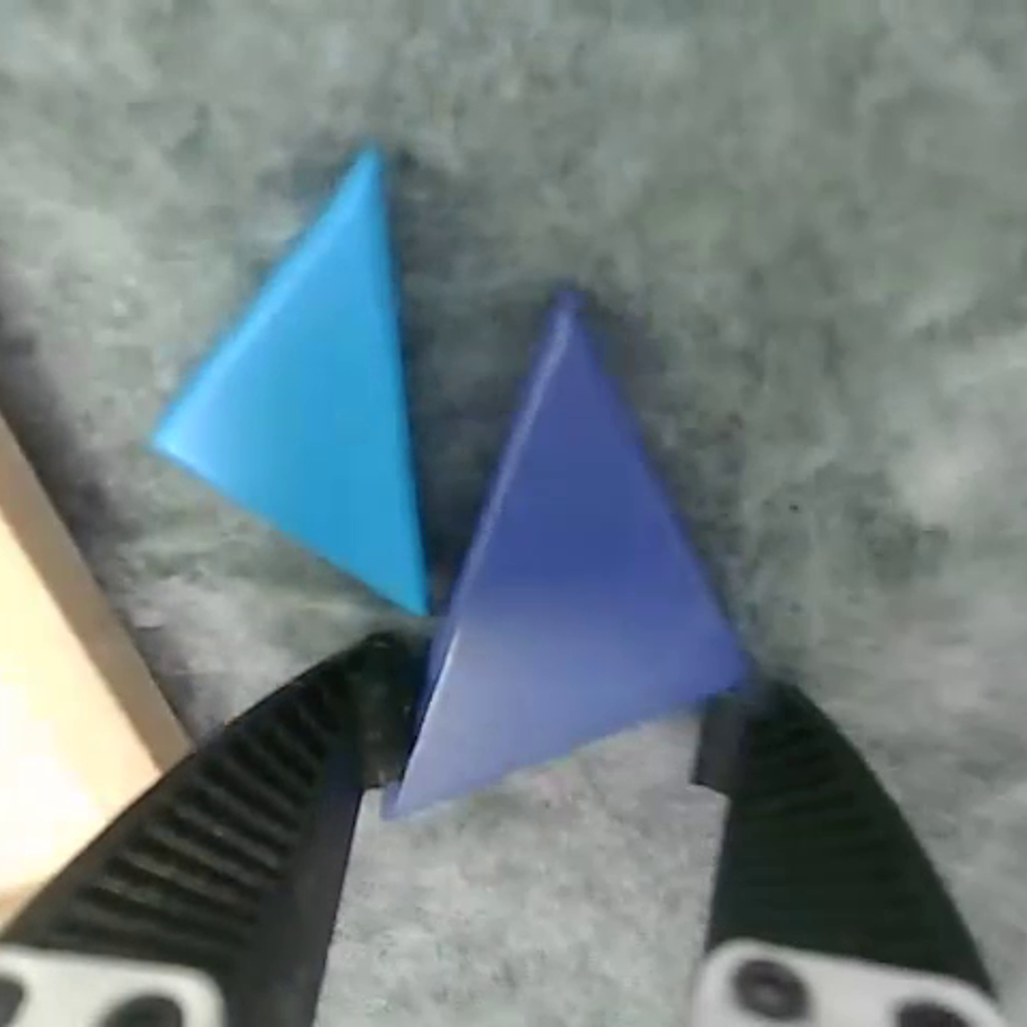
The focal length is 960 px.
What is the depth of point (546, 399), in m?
0.09
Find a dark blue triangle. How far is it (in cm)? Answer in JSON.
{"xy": [561, 578], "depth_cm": 10.0}
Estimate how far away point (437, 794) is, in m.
0.11
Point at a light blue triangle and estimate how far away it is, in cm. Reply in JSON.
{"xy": [304, 416], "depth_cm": 9.4}
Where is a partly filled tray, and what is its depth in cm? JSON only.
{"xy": [16, 578], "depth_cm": 10.2}
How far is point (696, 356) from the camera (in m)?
0.10
